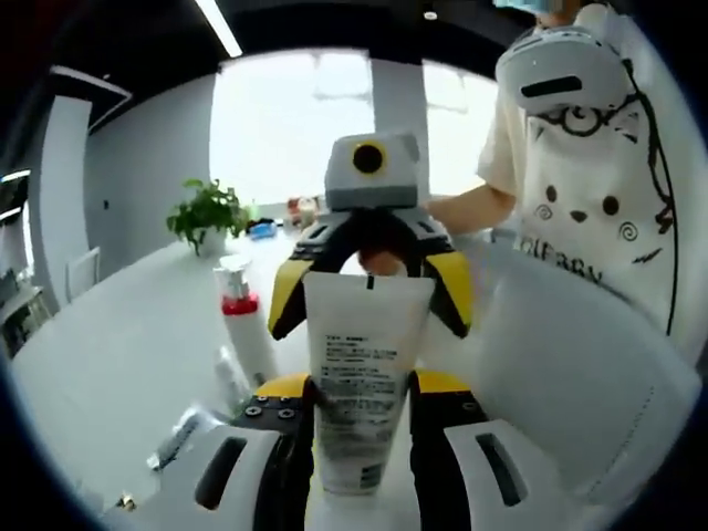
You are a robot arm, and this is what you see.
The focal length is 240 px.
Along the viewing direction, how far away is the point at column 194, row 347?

Approximately 307 millimetres.

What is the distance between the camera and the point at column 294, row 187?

Looks like 2215 millimetres.

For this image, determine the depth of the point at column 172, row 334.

I'd say 331 millimetres.

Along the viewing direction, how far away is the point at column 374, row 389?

The camera is 99 millimetres from the point at column 374, row 389.

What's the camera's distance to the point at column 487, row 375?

I'd say 241 millimetres.

